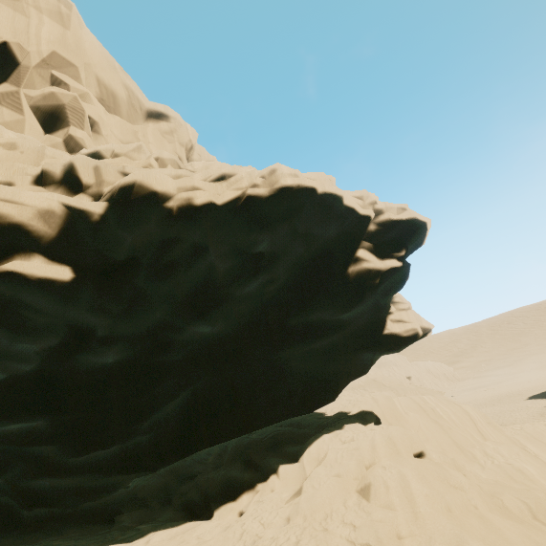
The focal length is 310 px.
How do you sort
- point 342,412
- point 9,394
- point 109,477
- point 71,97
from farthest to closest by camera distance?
1. point 71,97
2. point 342,412
3. point 109,477
4. point 9,394

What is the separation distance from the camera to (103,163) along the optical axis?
8200 millimetres

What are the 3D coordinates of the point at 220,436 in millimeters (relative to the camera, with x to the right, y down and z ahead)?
(-1950, 5986, 11401)

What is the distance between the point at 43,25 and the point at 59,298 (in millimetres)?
20738

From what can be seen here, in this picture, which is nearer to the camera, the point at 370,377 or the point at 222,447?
the point at 222,447

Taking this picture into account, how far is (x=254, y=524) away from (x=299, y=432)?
25.8 feet

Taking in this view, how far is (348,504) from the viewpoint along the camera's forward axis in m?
7.06

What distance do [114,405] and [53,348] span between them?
2.44m

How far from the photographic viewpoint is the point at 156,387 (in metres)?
9.21

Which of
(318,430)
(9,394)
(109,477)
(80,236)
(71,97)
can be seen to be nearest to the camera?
(80,236)

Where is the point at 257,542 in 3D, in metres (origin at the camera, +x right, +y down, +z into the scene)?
(-0.31, 5.28, 6.19)

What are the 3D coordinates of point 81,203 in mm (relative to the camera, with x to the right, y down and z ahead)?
(-4164, -1529, 6457)

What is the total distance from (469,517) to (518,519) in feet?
6.89

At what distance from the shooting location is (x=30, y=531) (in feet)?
32.1

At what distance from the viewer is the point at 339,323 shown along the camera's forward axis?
1209 cm

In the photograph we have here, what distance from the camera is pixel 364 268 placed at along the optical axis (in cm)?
1104

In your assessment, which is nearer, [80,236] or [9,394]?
[80,236]

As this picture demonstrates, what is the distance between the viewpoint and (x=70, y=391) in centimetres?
804

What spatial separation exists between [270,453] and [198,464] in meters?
3.60

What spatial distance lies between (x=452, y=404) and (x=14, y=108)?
3047 centimetres

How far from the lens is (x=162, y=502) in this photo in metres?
10.9

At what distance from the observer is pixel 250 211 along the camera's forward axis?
8319mm

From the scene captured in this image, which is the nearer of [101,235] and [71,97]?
[101,235]
